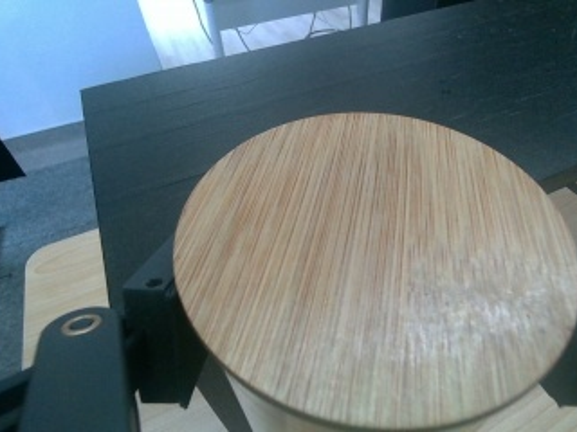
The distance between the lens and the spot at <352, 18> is 199 centimeters.
